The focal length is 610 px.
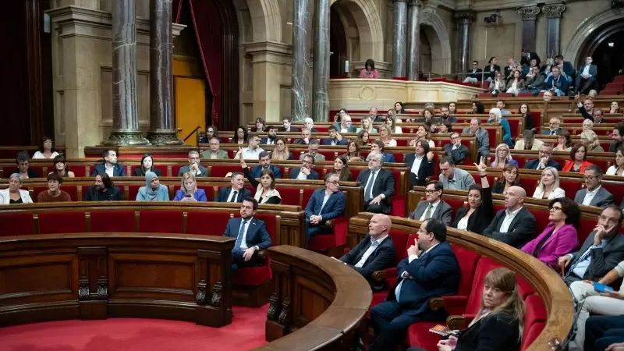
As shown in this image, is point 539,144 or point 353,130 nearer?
point 539,144

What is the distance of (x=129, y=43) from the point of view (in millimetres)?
8547

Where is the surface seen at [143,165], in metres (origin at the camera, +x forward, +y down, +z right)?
(6.44, -0.10, -1.79)

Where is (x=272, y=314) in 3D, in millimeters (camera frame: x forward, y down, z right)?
(3682, 842, -238)

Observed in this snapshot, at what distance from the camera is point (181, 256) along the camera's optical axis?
409 cm

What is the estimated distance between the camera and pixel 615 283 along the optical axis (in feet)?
10.6

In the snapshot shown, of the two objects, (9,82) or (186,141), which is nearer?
(9,82)

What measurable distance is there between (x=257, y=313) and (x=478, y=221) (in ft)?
5.67

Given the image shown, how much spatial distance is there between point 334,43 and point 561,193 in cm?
1203

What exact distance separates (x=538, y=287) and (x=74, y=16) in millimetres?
8483

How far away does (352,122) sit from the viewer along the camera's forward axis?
37.8 ft

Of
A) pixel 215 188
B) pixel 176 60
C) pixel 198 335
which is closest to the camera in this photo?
pixel 198 335

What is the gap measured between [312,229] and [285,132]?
4564mm

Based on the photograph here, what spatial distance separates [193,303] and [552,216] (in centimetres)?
236

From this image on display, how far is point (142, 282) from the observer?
13.6 ft

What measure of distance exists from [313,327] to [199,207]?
9.07 ft

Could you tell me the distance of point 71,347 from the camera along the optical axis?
3.57 metres

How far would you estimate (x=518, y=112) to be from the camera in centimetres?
1084

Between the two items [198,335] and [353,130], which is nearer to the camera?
[198,335]

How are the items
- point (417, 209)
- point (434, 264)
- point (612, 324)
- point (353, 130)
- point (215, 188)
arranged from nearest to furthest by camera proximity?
point (612, 324) → point (434, 264) → point (417, 209) → point (215, 188) → point (353, 130)

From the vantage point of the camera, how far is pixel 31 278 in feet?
13.0

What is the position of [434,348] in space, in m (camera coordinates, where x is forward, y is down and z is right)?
(2.87, 0.81, 0.58)

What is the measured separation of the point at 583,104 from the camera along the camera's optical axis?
31.1 ft
